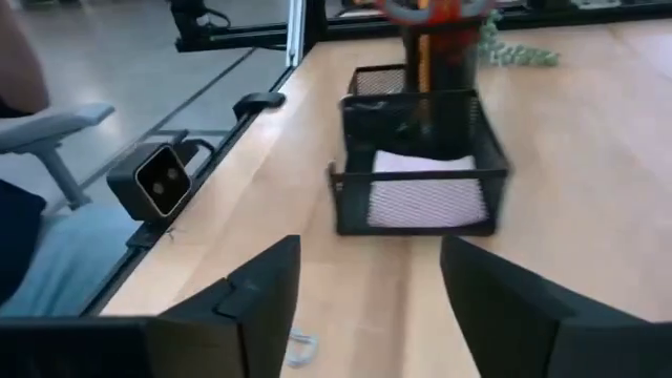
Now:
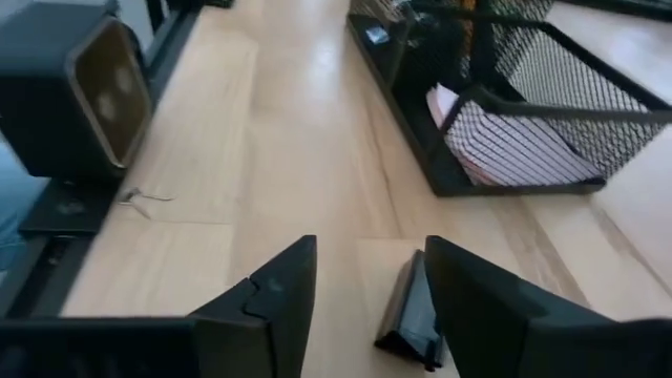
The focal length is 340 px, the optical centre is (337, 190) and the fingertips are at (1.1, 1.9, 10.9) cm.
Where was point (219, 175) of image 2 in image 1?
[216, 219]
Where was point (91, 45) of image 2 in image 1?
[149, 163]
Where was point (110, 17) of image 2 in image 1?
[164, 146]
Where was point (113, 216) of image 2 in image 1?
[160, 240]
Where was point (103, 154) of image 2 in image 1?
[156, 211]
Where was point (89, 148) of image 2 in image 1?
[149, 208]
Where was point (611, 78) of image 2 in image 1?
[490, 139]
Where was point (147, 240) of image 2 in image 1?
[169, 253]
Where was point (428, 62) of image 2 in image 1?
[380, 134]
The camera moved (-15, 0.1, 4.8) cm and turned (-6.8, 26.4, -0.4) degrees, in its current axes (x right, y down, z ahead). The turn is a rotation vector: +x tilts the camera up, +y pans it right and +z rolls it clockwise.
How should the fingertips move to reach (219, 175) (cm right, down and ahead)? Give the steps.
In image 1: (216, 219)
Lens distortion: small
With the camera's turn undone = (216, 219) rotated by (6.8, -26.4, 0.4) degrees = (-14, 179)
Parallax in x = -14 - 219 = -233 px
Pixels from centre = -14 - 337 = -351 px
Depth = (focal length * move right - pixels from centre * move ahead) / parallax = (340 * (-15) - (-351) * 4.8) / (-233) = (-5100 - (-1684.8)) / (-233) = -3415.2 / (-233) = 14.7 cm
Right of the camera = (x - centre x) * depth / focal length = (219 - 337) * 14.7 / 340 = -5.1 cm
Down from the camera = (y - centre y) * depth / focal length = (175 - 190) * 14.7 / 340 = -0.6 cm
Offset = (right, down, depth) - fingertips = (-5.1, -0.6, 14.7) - (1.1, 1.9, 10.9) = (-6.2, -2.5, 3.8) cm
Is that point where the fingertips would close? no
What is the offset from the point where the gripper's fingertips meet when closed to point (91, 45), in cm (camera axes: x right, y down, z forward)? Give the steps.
In image 1: (149, 163)
Lens distortion: small
With the camera's turn undone = (149, 163) rotated by (6.8, -26.4, 0.4) degrees = (-164, 92)
Parallax in x = -164 - 91 = -255 px
Pixels from centre = -164 - 337 = -501 px
Depth = (focal length * move right - pixels from centre * move ahead) / parallax = (340 * (-15) - (-501) * 4.8) / (-255) = (-5100 - (-2404.8)) / (-255) = -2695.2 / (-255) = 10.6 cm
Right of the camera ≈ -7.8 cm
Down from the camera ≈ -4.6 cm
Offset = (right, down, depth) - fingertips = (-7.8, -4.6, 10.6) - (1.1, 1.9, 10.9) = (-8.9, -6.5, -0.3) cm
Is that point where the fingertips would close? no
